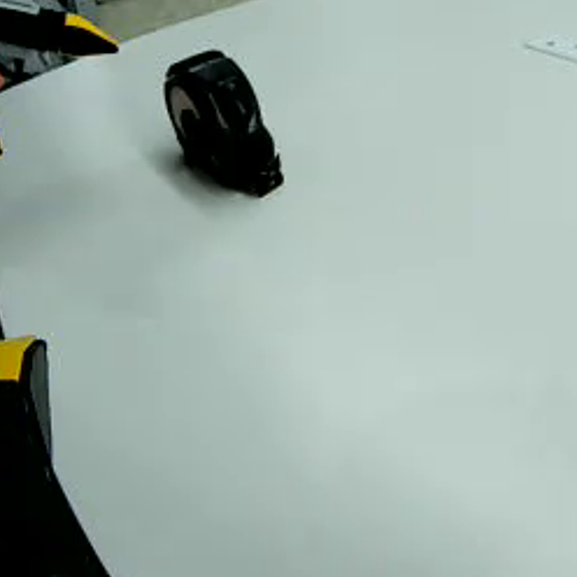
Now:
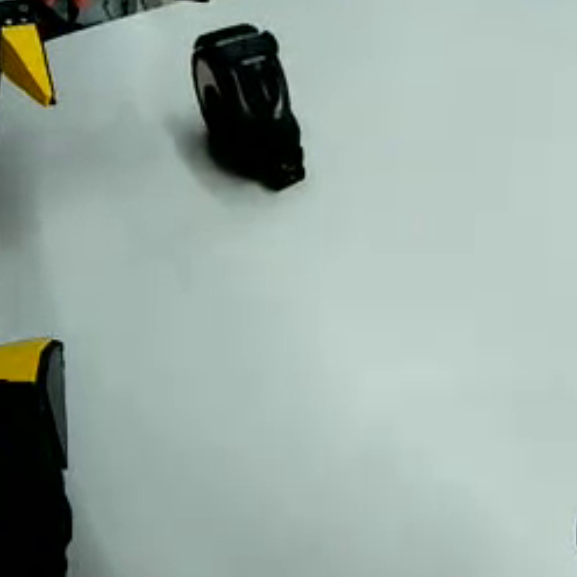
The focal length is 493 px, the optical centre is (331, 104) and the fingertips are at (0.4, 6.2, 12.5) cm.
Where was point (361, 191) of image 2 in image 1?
[334, 196]
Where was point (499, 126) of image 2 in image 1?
[451, 118]
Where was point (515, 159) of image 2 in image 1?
[471, 144]
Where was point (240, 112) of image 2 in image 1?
[220, 130]
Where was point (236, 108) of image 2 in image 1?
[215, 126]
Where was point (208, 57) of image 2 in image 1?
[183, 83]
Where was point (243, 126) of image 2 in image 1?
[222, 143]
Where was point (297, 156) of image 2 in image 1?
[274, 165]
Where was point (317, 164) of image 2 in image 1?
[291, 172]
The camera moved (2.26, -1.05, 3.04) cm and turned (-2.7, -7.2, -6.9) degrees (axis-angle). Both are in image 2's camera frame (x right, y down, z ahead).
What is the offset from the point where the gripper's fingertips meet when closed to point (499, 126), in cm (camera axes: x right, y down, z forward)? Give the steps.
Match in image 1: (451, 118)
Lens distortion: too large to triangulate
Depth ≈ 35.5 cm
Right of the camera ≈ 12.6 cm
Down from the camera ≈ 1.6 cm
Offset = (right, down, depth) − fingertips = (12.6, 1.6, 35.5) − (0.4, 6.2, 12.5) = (12.2, -4.6, 23.0) cm
Would the fingertips close on that exact spot? no
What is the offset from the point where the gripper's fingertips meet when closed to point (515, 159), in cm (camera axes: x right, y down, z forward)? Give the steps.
Match in image 1: (471, 144)
Lens distortion: too large to triangulate
Depth ≈ 31.9 cm
Right of the camera ≈ 12.6 cm
Down from the camera ≈ 3.7 cm
Offset = (right, down, depth) − fingertips = (12.6, 3.7, 31.9) − (0.4, 6.2, 12.5) = (12.2, -2.5, 19.4) cm
Would the fingertips close on that exact spot? no
